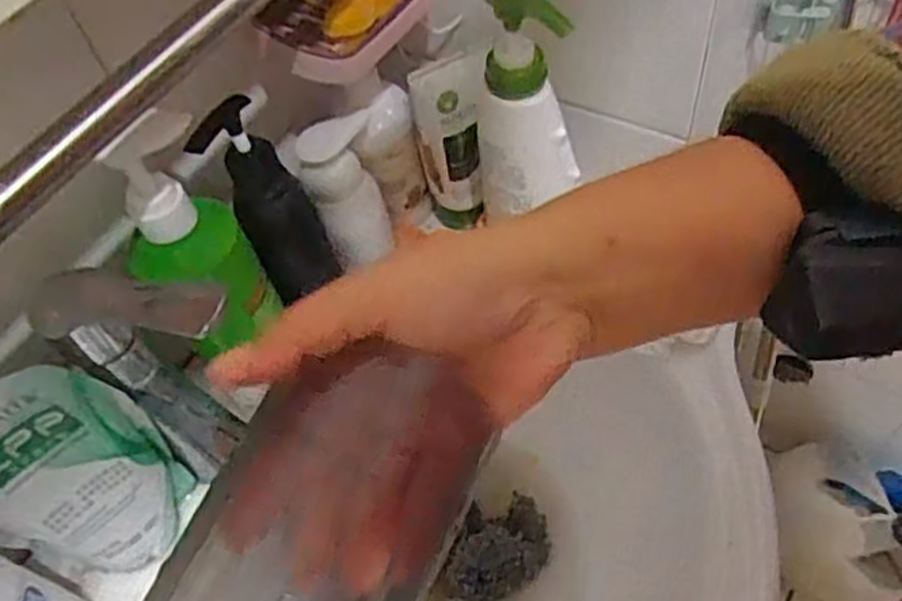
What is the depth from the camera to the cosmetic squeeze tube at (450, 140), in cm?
57.9
